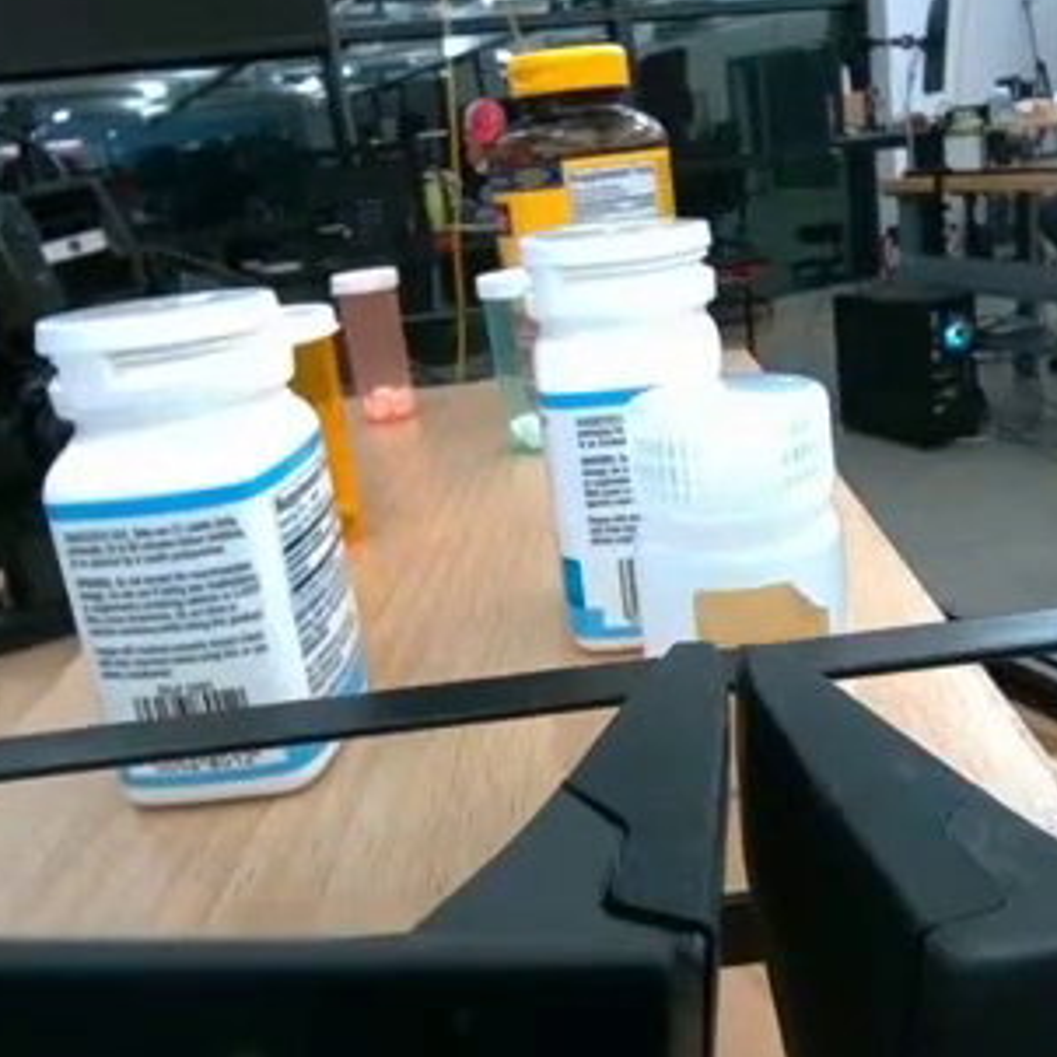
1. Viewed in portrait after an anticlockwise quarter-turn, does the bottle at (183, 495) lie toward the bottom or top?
Bottom.
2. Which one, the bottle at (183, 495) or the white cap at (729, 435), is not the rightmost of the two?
The bottle.
